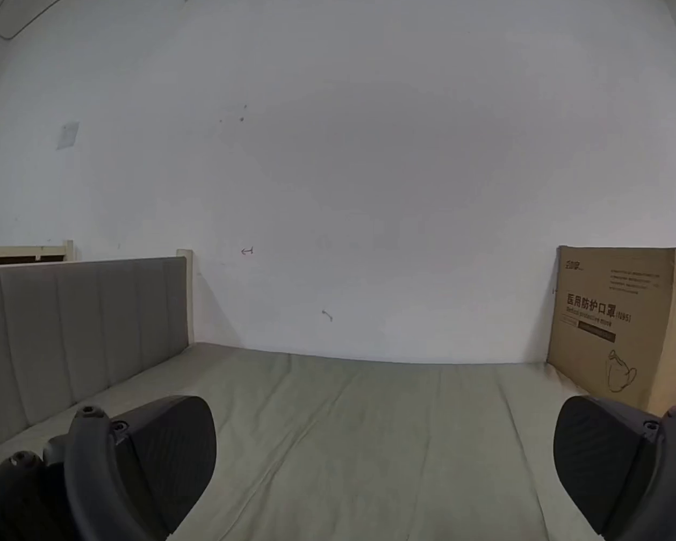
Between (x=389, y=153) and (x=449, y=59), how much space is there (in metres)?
0.52

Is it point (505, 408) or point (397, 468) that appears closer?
point (397, 468)

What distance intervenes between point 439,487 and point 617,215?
4.491 feet

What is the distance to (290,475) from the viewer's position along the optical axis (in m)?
0.49

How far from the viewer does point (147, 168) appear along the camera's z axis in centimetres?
120.4

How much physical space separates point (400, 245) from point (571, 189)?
2.588 feet

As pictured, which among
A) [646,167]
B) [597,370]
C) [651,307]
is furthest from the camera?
[646,167]

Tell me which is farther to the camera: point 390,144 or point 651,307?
point 390,144

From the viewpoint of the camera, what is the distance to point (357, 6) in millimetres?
1040

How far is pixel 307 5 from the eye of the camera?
1065 mm

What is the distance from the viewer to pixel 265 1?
3.559 feet

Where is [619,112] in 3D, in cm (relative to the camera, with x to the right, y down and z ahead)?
(135.5, -78.6, 91.5)

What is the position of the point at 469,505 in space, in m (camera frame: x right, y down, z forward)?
(0.205, 0.407, 0.386)

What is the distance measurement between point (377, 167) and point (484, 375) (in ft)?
2.82

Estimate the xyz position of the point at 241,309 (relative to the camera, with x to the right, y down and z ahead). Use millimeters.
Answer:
(-391, 156, 1194)

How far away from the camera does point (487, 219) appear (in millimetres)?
1054

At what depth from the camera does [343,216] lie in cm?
111.8

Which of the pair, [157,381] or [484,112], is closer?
[157,381]

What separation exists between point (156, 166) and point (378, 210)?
39.97 inches

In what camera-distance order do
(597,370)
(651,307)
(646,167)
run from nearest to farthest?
(651,307)
(597,370)
(646,167)

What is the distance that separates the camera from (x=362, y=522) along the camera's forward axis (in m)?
0.38

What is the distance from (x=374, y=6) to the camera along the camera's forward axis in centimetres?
103.2

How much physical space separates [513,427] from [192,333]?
47.43 inches
